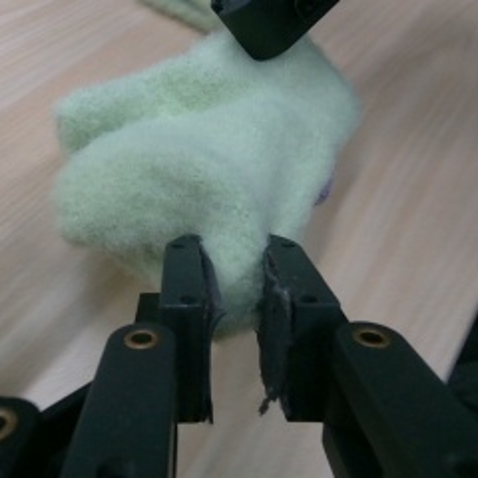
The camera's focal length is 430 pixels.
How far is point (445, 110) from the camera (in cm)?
19.9
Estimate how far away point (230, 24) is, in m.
0.120
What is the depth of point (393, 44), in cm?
22.0
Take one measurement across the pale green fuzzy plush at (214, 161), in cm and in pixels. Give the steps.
Actual size ~ 6.4 cm
Endpoints: (82, 90), (310, 212)
Size in pixels = sqrt((310 - 82)**2 + (212 - 90)**2) = 259 px
